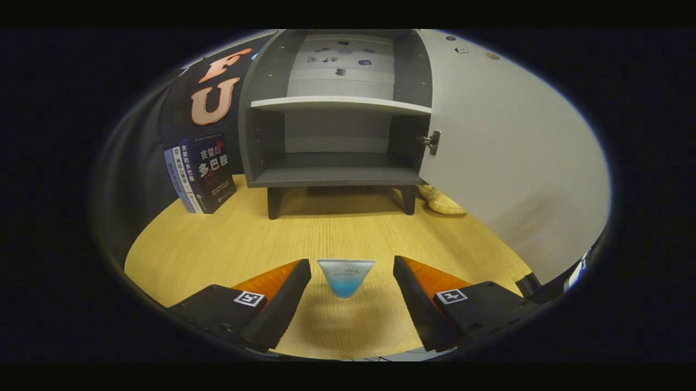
Prompt: Is the gap between the camera and the wooden table at (229, 244) smaller than 200 millimetres?
Response: no

Prompt: Tell me the distance from the viewpoint to point (466, 88).
Response: Approximately 204 millimetres.

Prompt: I'd like the distance from the camera to the metal handle at (433, 143).
Response: Around 354 millimetres.

Prompt: Tell me how far into the scene point (279, 271) sits, measured from the camera.
Response: Looks like 118 millimetres.

Prompt: Say the depth of point (337, 82).
Response: Its depth is about 474 millimetres.

